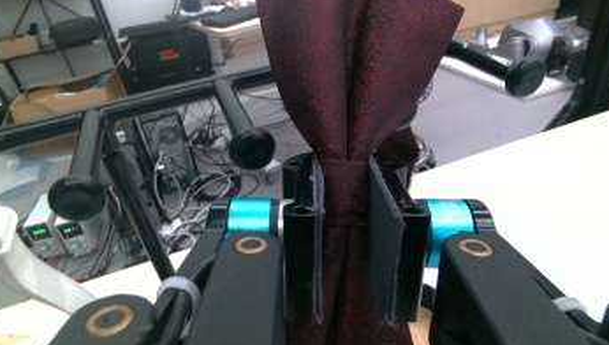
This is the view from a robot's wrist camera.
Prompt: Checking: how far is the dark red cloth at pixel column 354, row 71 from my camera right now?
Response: 8.7 cm

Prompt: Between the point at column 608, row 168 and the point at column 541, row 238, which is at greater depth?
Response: The point at column 608, row 168

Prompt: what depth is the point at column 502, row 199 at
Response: 35.3 cm

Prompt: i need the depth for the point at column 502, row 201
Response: 35.2 cm

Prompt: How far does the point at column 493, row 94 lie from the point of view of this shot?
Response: 204.0 cm

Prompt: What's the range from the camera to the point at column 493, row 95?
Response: 201.3 cm

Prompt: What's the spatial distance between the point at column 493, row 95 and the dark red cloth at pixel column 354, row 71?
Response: 220.0 cm

